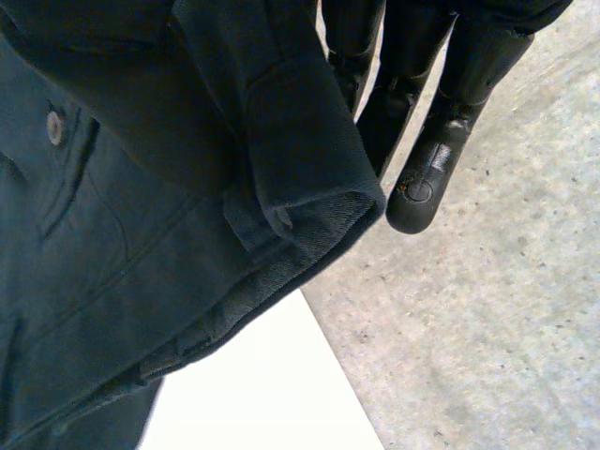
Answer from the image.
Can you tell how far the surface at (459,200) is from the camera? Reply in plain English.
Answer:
The surface at (459,200) sits 65.8 cm from the camera.
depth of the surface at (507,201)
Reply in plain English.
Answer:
In camera coordinates, the surface at (507,201) has a depth of 62.1 cm.
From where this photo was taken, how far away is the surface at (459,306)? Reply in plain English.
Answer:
The surface at (459,306) sits 64.4 cm from the camera.
